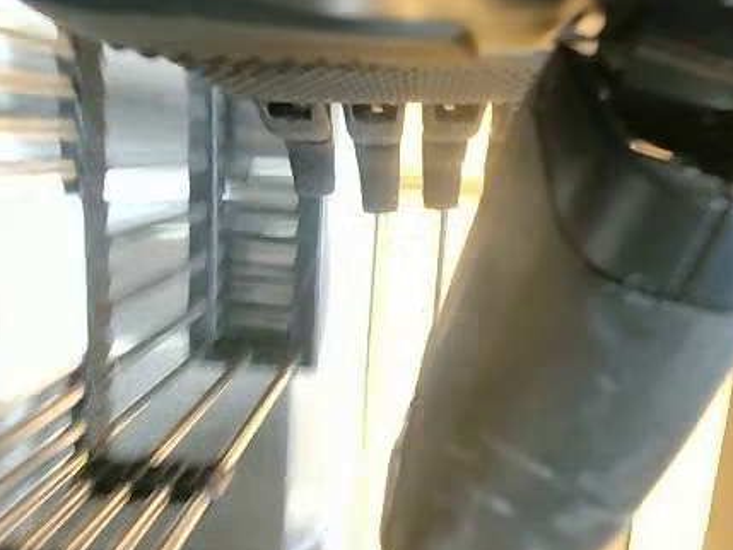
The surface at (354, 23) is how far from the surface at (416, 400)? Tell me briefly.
~4.9 centimeters
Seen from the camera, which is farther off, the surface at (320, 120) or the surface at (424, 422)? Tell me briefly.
the surface at (320, 120)
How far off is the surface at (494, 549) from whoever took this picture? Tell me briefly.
Looks like 6.8 centimeters.
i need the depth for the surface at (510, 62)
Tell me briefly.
5.9 centimeters from the camera.
